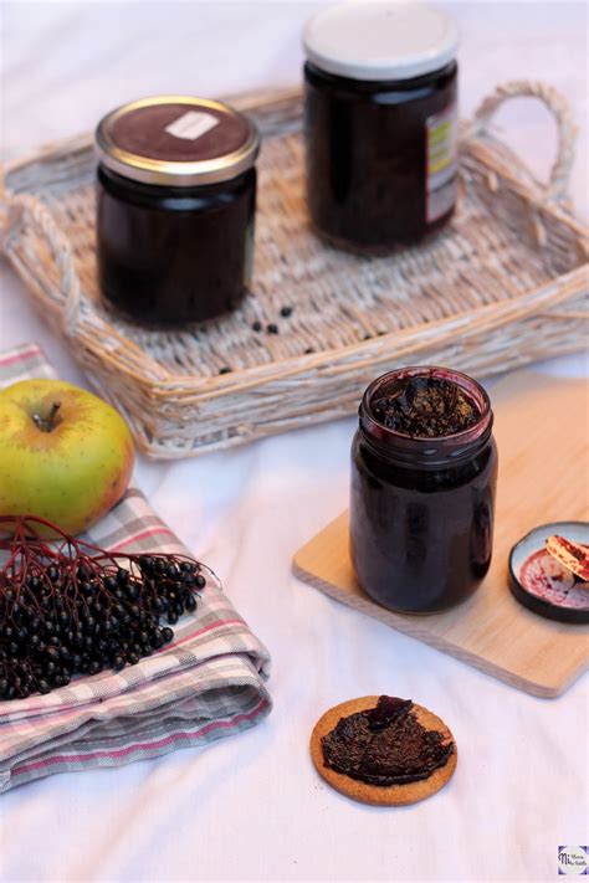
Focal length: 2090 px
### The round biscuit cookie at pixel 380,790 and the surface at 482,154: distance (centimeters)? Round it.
About 49 cm apart.

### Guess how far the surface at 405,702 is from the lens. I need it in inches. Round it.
36 in from the camera.

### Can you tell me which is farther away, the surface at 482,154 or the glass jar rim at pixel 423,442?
The farther one is the surface at 482,154.

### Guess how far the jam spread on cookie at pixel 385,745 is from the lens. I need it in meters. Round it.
About 0.89 m from the camera.

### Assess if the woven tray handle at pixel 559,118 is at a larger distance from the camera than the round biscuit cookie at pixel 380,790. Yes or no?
yes

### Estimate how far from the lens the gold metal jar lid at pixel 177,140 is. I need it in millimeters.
1074 mm.

